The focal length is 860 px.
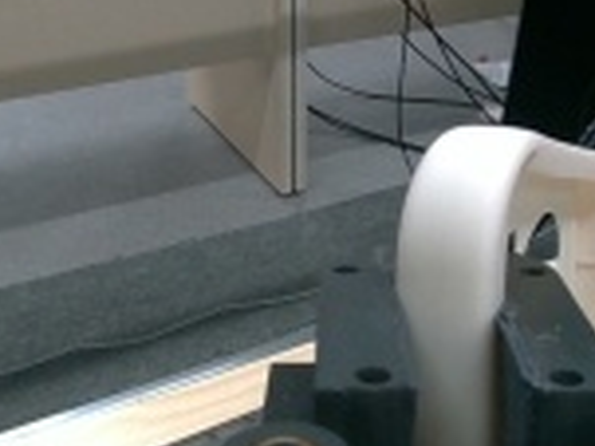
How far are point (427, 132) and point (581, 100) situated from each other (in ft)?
1.966

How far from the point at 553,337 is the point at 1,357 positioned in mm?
1498

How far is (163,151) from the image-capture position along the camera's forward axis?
209.1 cm

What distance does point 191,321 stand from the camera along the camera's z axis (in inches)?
60.72

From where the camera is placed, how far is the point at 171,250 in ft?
5.674

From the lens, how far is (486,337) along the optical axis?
0.292 ft

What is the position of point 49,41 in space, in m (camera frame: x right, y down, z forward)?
(-0.425, -0.312, 1.532)

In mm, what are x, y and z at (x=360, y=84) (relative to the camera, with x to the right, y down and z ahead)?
(181, -380, 2391)

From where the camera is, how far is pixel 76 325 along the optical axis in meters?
1.535

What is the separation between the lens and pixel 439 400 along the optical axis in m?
0.090

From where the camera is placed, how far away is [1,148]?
2115mm

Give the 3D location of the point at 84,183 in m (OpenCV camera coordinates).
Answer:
(-0.473, -0.086, 1.972)

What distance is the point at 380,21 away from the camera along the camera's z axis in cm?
176.7

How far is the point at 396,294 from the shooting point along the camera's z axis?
9.5cm

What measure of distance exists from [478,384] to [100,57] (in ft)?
5.152

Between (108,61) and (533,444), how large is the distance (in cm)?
159.3

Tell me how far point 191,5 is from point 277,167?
1.408 feet

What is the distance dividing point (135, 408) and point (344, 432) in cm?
37.3
